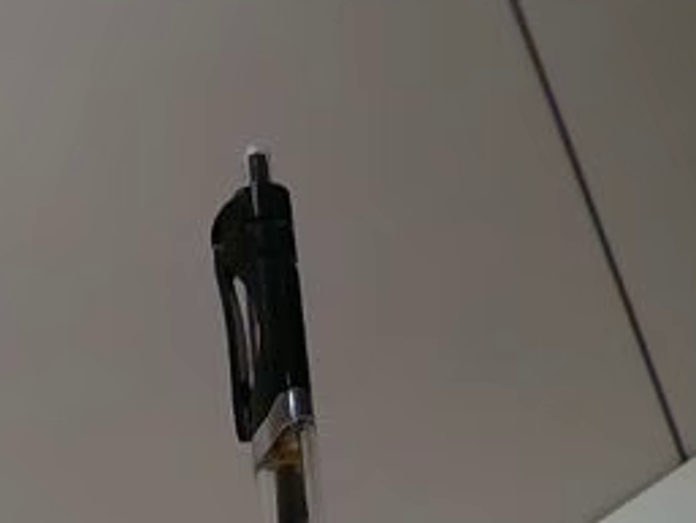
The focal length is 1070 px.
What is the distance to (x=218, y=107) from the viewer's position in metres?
0.524

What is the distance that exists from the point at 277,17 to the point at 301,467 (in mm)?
391

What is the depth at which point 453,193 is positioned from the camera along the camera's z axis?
1.903 feet

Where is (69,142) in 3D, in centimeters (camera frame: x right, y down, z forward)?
(-13.1, -5.6, 49.4)

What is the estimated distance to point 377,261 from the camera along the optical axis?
0.563 m

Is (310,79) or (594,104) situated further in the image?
(594,104)

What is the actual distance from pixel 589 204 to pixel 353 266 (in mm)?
149

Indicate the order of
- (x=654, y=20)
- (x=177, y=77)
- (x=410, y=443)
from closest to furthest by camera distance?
(x=177, y=77)
(x=410, y=443)
(x=654, y=20)

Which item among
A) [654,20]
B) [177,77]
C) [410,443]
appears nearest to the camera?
[177,77]

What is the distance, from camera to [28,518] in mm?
496

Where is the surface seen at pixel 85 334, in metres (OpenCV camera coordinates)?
(-0.126, 0.035, 0.502)

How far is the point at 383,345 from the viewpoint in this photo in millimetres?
568

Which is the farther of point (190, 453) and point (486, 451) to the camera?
point (486, 451)

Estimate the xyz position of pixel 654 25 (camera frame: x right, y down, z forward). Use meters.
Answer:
(0.173, -0.134, 0.625)

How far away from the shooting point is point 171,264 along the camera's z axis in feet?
1.700

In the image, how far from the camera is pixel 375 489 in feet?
1.875

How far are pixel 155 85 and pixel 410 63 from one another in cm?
13.7

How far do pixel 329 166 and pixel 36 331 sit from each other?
6.64 inches

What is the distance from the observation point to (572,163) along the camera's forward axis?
2.003 feet

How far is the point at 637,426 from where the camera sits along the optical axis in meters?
0.639

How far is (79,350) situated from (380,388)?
0.161 metres

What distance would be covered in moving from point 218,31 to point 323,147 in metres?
0.079
